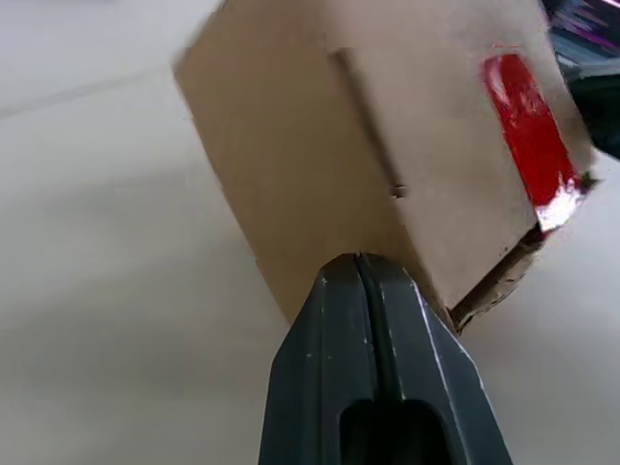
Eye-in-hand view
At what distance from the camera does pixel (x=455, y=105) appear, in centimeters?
10.7 cm
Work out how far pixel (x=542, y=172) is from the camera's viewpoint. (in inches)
5.2 in
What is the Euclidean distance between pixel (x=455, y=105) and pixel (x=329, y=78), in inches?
1.5 in
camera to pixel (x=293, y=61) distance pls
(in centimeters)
9.2 cm
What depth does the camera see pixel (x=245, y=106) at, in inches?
4.2 in
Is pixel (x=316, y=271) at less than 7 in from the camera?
yes
